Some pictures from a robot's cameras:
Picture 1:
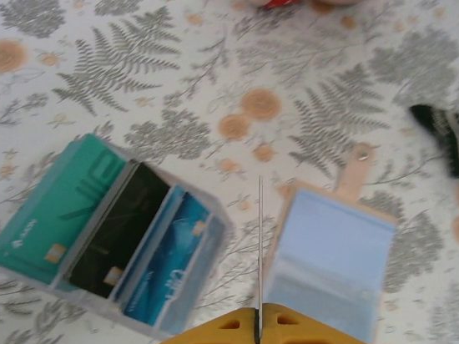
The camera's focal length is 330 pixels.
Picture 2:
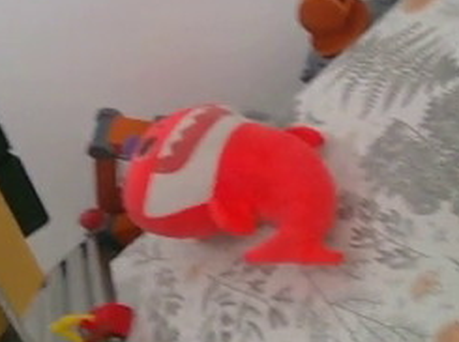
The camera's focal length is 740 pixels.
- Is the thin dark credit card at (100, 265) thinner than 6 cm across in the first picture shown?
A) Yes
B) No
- A
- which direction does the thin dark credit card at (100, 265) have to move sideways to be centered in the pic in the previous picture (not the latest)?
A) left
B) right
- B
